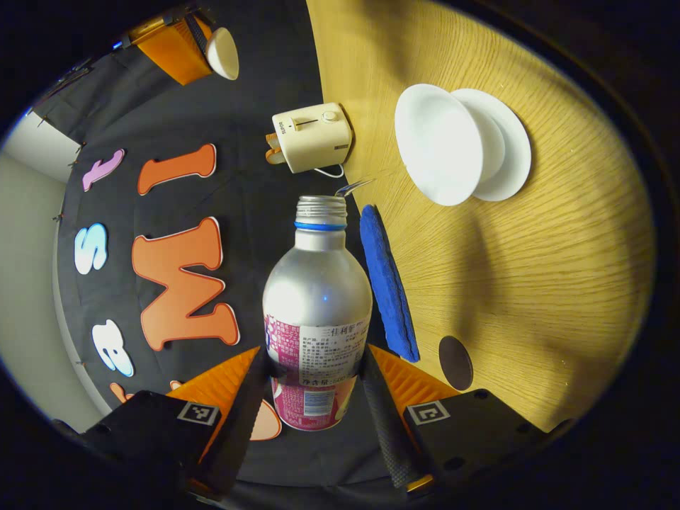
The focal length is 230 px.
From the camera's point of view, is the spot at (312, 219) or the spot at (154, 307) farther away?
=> spot at (154, 307)
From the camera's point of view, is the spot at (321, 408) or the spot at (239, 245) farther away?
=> spot at (239, 245)
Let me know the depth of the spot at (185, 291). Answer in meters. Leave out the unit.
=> 0.49
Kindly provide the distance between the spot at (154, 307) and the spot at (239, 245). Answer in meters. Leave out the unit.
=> 0.34
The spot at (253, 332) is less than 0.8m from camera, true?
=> yes
